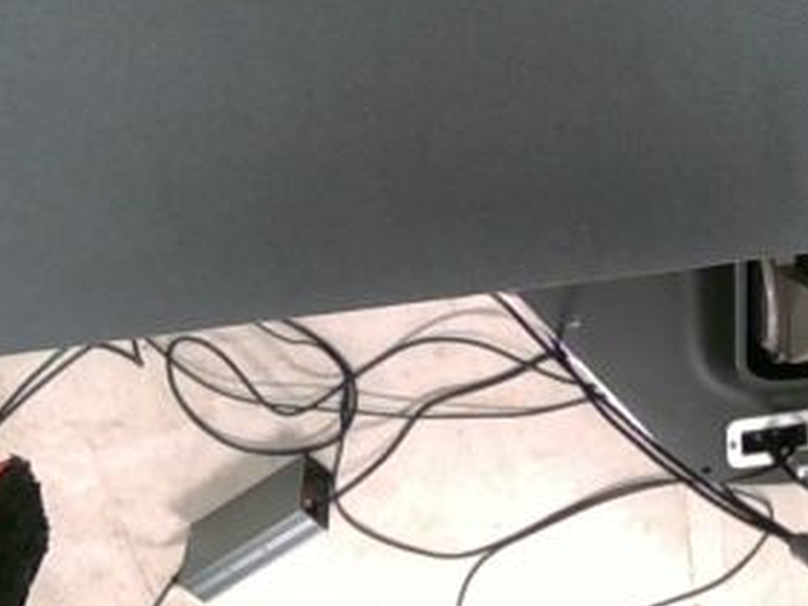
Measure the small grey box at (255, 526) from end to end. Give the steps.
Actual size ≈ 21.3 cm
Endpoints: (183, 570), (329, 482)
Apparent size = √((329 − 183)² + (570 − 482)²) = 170 px
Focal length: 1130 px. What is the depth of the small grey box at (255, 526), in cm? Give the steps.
Distance from the camera = focal length × actual size / apparent size = 1130 × 21.3 / 170 = 141.6 cm
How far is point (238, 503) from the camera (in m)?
1.402
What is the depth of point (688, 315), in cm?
91.0
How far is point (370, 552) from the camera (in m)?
1.488
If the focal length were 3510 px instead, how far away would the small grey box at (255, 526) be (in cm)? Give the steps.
Distance from the camera = focal length × actual size / apparent size = 3510 × 21.3 / 170 = 439.8 cm
